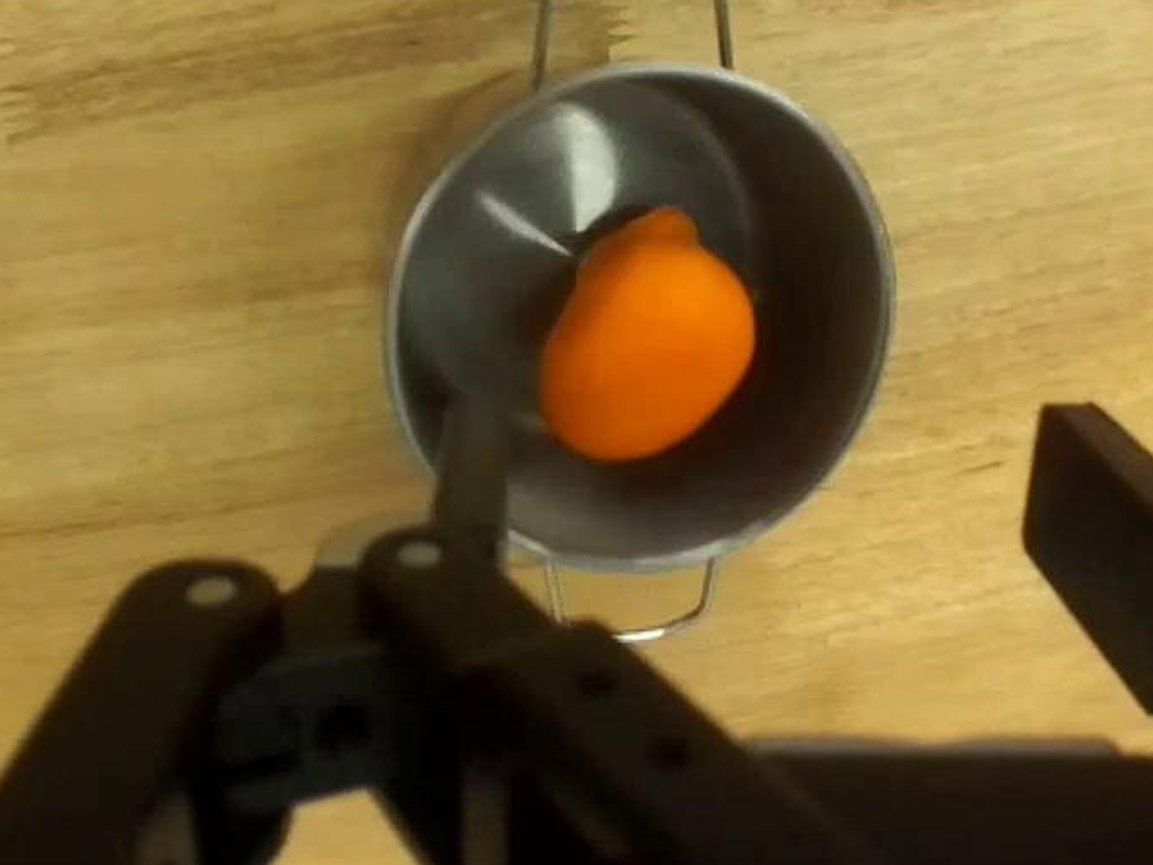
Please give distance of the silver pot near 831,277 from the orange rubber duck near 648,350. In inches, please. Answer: 1.6 in
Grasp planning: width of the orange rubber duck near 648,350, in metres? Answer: 0.051 m
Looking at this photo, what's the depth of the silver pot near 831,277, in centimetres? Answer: 25.7 cm
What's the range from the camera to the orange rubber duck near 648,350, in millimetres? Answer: 256 mm
